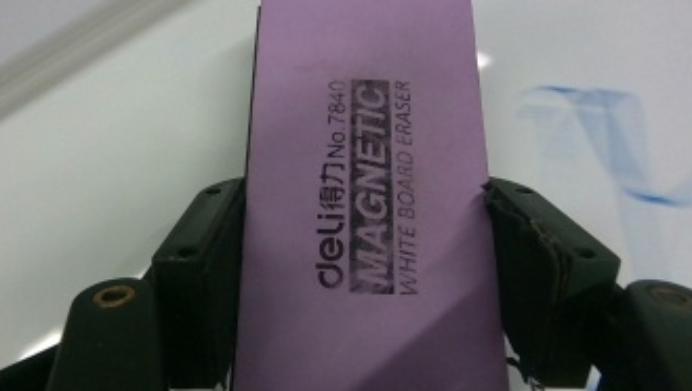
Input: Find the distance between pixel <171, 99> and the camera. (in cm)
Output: 13.5 cm from the camera.
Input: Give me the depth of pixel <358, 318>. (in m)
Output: Roughly 0.078 m.
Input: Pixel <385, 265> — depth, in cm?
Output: 8.0 cm from the camera.
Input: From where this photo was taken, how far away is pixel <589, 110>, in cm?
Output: 13.1 cm.
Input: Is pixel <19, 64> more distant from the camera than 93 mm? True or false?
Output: true
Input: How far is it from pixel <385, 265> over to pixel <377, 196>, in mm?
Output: It comes to 13 mm.
